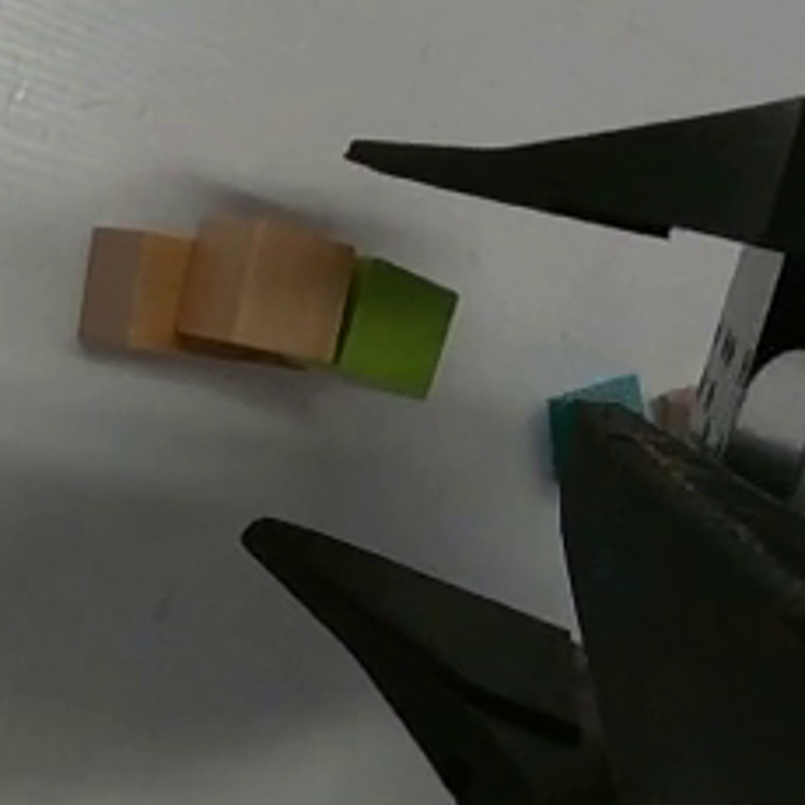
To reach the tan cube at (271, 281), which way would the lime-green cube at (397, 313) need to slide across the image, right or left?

left

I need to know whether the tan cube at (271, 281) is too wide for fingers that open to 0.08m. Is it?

no

